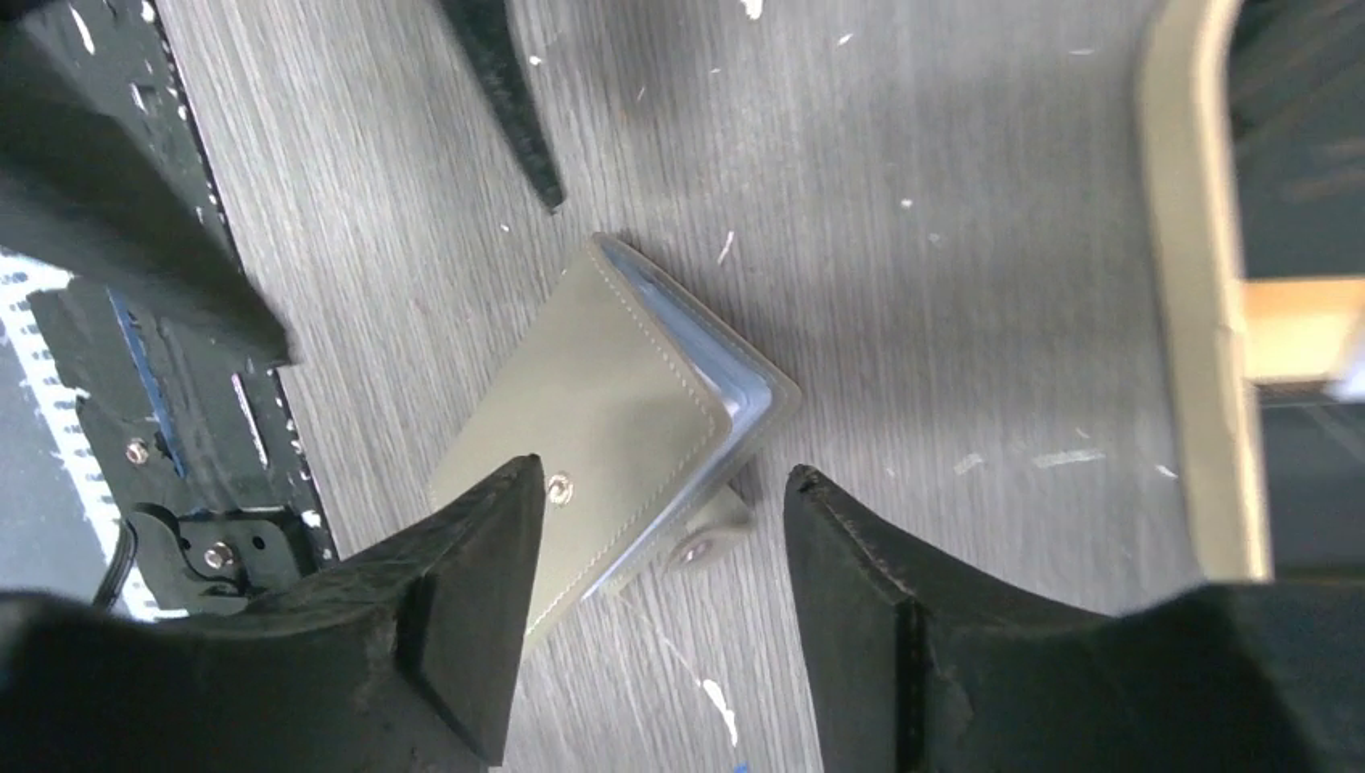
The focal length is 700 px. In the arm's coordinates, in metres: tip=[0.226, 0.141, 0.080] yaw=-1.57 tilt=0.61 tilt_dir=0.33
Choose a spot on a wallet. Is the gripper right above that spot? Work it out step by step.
Wallet: pixel (604, 411)
Where the gripper would land: (677, 450)
Error right in the image ≈ -0.022 m
Error up in the image ≈ 0.004 m
Image right, in the arm's axes = (cos(yaw), sin(yaw)) = (cos(-1.57), sin(-1.57)) = (0.001, -1.000)
Image up, in the arm's axes = (-sin(yaw), cos(yaw)) = (1.000, 0.001)
Move = error right · image right + error up · image up = -0.022 · (0.001, -1.000) + 0.004 · (1.000, 0.001) = (0.004, 0.022) m
New position = tip + move = (0.226, 0.141) + (0.004, 0.022) = (0.230, 0.163) m
Distance to move = √(0.004² + 0.022²) = 0.022 m
Lined up (within 0.02 m)? 0.022 ≥ 0.02, so no
